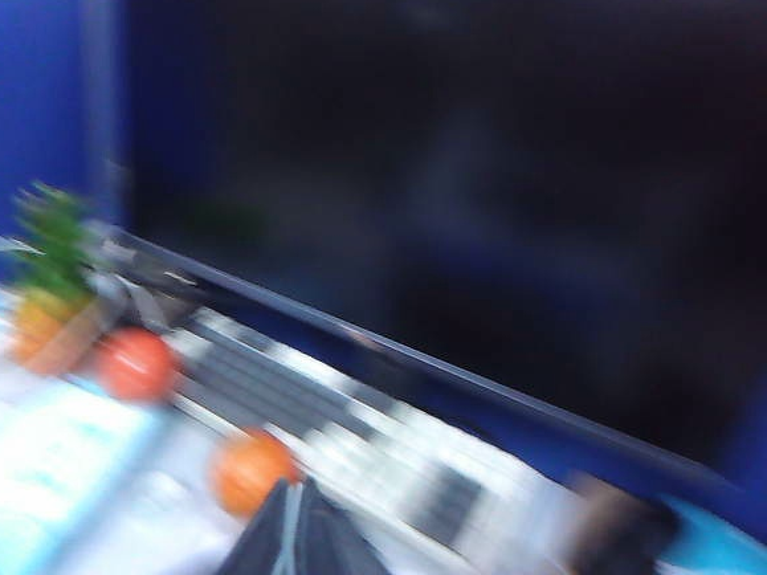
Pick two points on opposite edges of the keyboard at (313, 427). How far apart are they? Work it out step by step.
True size: about 40.4 cm
Opposite edges: (184, 363), (526, 534)
Size in the image = sqrt((526 - 184)^2 + (534 - 363)^2) = 382 px
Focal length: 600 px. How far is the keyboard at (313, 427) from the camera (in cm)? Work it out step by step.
Distance = focal length * true size / size in the image = 600 * 40.4 / 382 = 63.5 cm
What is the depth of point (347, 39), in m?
0.470
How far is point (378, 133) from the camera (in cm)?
48.6
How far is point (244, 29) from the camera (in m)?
0.513
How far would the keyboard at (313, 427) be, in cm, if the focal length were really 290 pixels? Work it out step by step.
Distance = focal length * true size / size in the image = 290 * 40.4 / 382 = 30.7 cm
